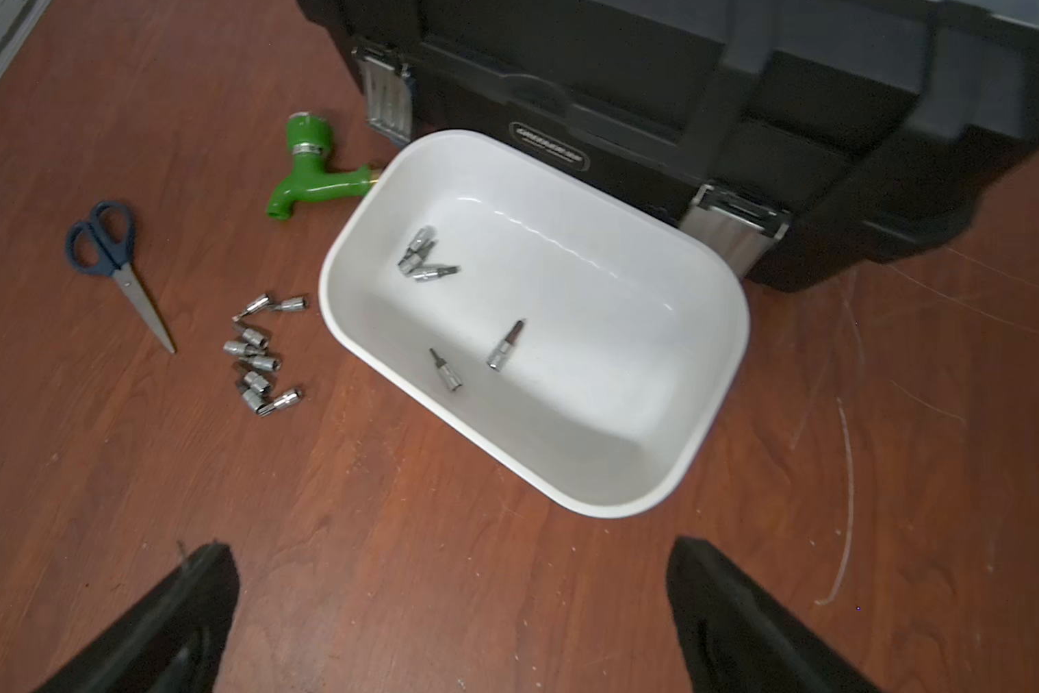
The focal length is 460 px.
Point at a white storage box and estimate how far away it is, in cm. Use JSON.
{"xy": [597, 407], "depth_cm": 31.4}
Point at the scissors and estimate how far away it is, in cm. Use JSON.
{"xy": [114, 253], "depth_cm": 40.6}
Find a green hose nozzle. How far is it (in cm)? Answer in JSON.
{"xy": [310, 185], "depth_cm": 37.8}
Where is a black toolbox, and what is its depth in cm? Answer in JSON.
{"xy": [771, 96], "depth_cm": 20.3}
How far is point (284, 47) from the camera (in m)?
0.455
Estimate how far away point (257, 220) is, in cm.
40.0
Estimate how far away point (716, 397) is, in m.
0.244
